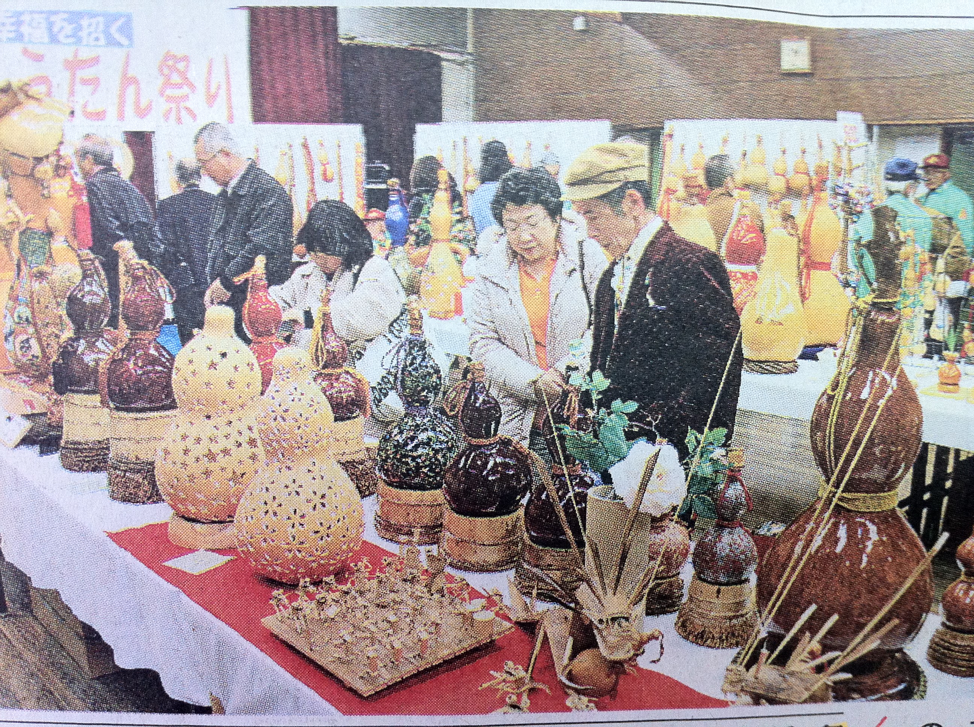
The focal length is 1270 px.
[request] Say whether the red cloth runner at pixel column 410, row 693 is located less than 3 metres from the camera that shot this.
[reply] yes
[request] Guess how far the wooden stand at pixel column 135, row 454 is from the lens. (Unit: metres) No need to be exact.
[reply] 2.35 metres
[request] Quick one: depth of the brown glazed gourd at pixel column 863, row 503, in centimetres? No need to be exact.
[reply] 220 centimetres
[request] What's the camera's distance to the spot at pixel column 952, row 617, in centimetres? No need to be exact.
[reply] 222 centimetres
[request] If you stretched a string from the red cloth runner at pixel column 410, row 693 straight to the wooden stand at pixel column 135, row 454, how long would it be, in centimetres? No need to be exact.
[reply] 68 centimetres
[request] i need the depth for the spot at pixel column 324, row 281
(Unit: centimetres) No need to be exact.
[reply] 230 centimetres
